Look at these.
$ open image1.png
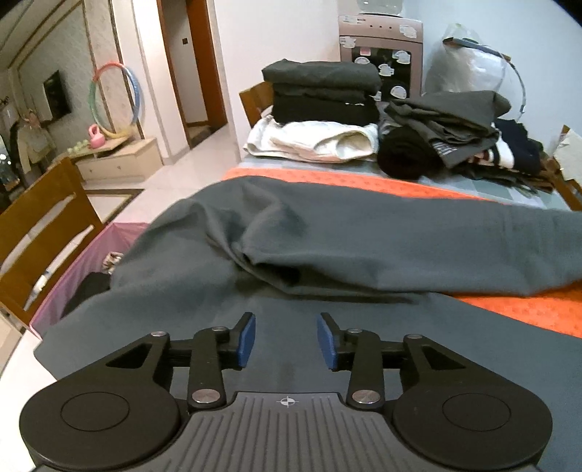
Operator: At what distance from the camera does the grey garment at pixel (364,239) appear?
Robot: Approximately 12.6 in.
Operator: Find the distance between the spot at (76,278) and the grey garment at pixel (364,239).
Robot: Approximately 28.1 in.
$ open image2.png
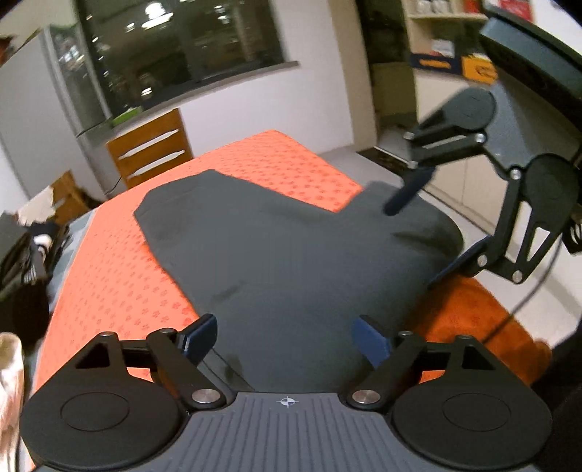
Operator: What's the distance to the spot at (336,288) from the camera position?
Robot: Approximately 9.4 in.
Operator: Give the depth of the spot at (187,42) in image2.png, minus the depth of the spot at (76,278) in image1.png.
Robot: 35.0 in.
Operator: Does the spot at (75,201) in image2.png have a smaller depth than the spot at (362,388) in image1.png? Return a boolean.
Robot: False
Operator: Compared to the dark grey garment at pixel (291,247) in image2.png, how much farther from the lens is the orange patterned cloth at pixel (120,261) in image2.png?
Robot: Approximately 3.8 in.
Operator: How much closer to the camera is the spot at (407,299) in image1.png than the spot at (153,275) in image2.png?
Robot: 3.2 in.
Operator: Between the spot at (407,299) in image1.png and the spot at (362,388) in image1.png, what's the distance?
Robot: Approximately 9.1 in.
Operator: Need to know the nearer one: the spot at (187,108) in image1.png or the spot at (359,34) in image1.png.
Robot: The spot at (359,34) in image1.png.
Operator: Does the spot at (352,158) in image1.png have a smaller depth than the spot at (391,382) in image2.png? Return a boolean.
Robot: False
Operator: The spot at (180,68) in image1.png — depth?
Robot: Approximately 116.6 in.
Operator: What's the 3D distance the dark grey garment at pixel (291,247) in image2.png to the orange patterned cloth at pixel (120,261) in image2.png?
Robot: Approximately 11.9 in.
